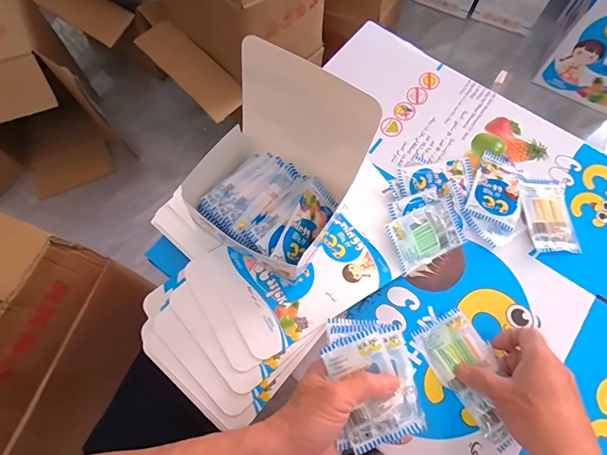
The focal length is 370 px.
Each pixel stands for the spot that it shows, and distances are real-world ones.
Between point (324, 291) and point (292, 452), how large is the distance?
16.7 cm

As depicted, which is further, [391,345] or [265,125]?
[265,125]

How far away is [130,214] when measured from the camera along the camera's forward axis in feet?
3.574

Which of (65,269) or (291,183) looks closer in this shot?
(291,183)

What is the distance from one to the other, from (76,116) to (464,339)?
1.120m

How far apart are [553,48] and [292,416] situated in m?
1.448

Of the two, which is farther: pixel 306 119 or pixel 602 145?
pixel 602 145

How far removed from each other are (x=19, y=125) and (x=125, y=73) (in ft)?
1.268

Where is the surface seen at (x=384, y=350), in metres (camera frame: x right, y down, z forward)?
(0.077, 0.117, 0.355)

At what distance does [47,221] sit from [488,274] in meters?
1.152

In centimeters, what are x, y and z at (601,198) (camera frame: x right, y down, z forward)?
(39.6, -3.9, 49.9)

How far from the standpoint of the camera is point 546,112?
1.307 metres

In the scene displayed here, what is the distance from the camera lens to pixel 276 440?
1.044 ft

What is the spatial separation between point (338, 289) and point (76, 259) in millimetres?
341

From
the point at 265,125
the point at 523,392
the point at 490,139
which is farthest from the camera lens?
the point at 490,139

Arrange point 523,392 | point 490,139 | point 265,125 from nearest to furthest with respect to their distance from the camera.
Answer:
point 523,392 → point 265,125 → point 490,139

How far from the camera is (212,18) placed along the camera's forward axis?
88.4cm

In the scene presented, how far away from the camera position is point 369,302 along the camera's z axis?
45.3 centimetres

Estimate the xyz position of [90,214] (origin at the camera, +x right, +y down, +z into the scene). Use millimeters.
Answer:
(-618, -39, 1089)

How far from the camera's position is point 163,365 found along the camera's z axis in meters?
0.411

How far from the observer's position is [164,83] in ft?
4.252

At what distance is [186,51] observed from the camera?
3.599ft

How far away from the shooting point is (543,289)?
1.515 ft
